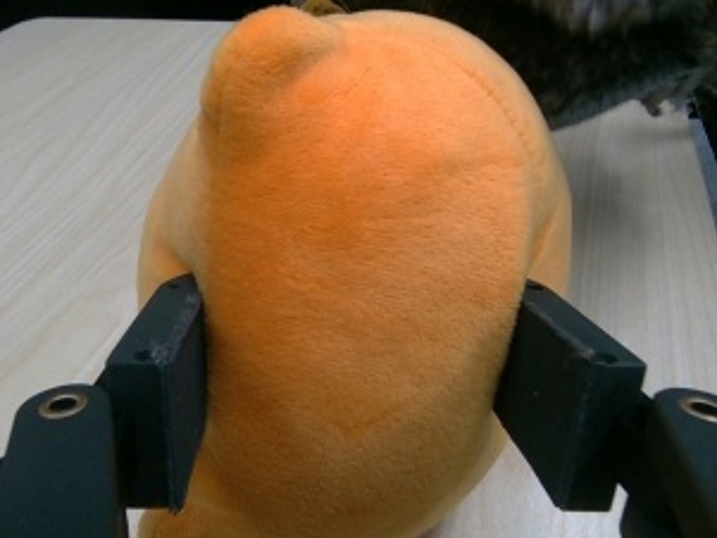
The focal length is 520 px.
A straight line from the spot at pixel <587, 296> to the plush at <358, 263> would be 6.3 inches long.
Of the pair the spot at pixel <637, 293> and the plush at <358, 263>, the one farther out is the spot at pixel <637, 293>.
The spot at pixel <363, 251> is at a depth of 3.2 inches.
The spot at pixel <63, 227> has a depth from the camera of 10.1 inches.
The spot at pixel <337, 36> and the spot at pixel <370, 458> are 2.7 inches apart.
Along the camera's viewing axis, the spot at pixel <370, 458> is 3.4 inches out.
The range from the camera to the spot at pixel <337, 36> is 3.3 inches.
